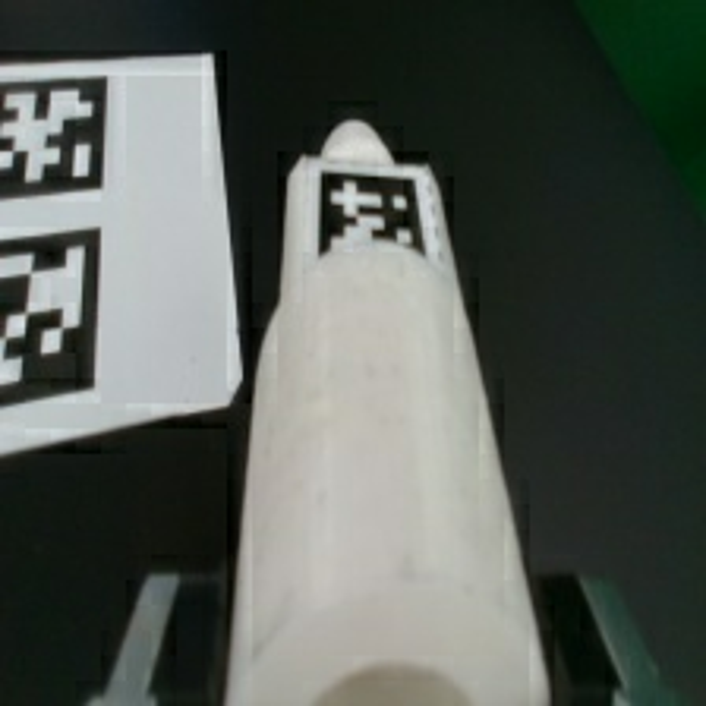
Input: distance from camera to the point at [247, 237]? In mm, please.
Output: 210 mm
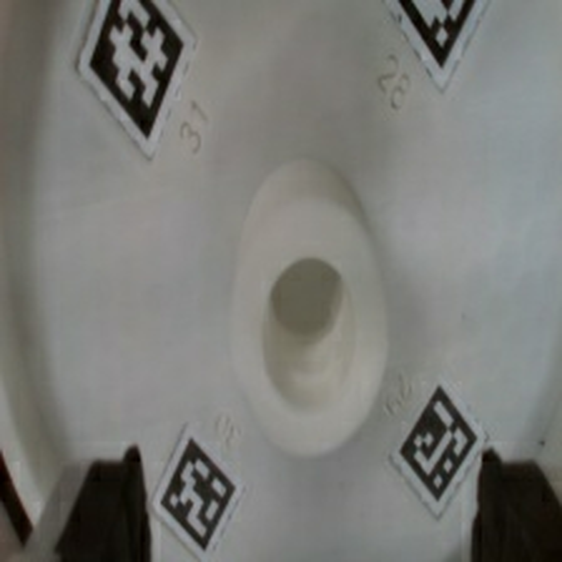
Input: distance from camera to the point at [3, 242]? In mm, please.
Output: 125 mm
